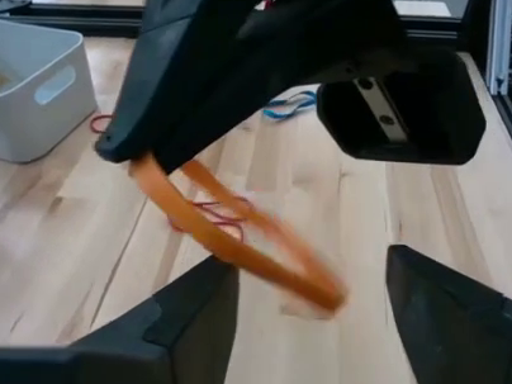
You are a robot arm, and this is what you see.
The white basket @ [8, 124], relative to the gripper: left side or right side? left
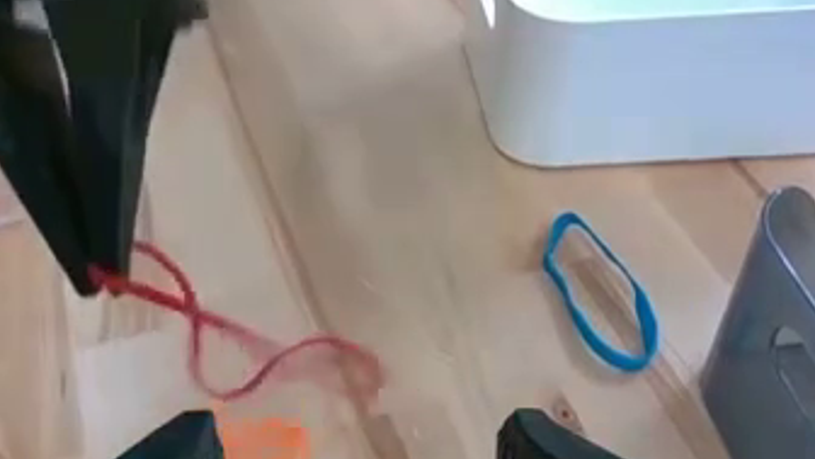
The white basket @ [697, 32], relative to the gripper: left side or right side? right
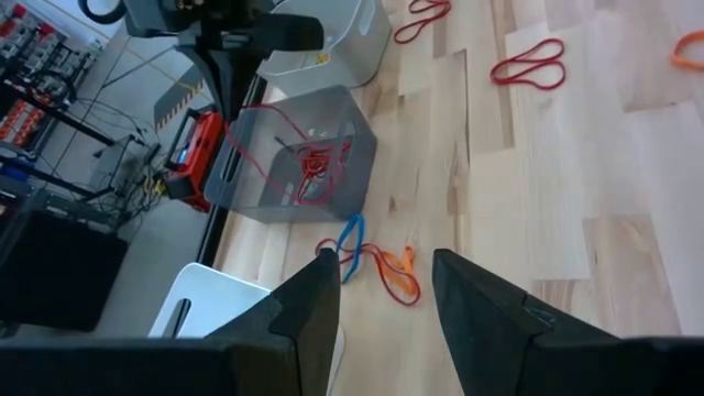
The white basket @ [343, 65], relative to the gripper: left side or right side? left
